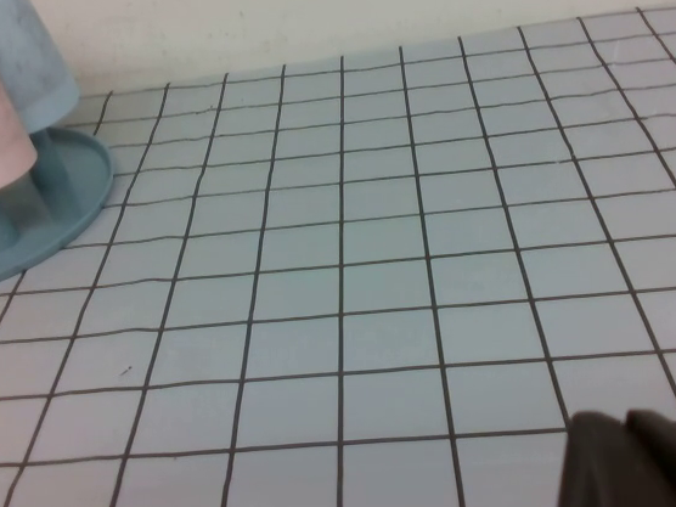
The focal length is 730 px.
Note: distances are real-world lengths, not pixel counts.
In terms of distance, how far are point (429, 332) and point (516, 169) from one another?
13.4 cm

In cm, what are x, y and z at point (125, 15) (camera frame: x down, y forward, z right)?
(-16.3, 50.2, -14.5)

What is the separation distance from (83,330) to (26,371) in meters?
0.032

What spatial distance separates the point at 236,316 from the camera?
1.153 feet

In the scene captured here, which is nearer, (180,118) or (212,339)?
(212,339)

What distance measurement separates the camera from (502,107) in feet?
1.542

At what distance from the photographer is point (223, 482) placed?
285 millimetres

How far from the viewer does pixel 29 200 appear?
0.430 meters

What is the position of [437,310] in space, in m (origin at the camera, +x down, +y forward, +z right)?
(0.027, 0.343, 0.046)

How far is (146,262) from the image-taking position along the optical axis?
0.387 metres

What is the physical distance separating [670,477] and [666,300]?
267 mm

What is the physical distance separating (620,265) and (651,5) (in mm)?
287

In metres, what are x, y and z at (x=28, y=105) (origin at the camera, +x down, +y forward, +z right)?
(-0.079, 0.388, -0.164)

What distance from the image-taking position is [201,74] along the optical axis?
21.08 inches

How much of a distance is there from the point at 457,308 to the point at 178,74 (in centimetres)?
30.0

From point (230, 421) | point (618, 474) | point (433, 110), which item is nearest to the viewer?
point (618, 474)

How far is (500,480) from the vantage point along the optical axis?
27.6cm

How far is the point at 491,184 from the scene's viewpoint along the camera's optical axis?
412 millimetres

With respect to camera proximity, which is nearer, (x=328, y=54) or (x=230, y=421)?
(x=230, y=421)

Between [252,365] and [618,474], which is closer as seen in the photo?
[618,474]

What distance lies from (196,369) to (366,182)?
0.155 metres

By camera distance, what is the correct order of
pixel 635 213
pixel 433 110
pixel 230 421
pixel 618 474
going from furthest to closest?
1. pixel 433 110
2. pixel 635 213
3. pixel 230 421
4. pixel 618 474

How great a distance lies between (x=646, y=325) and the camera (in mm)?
327
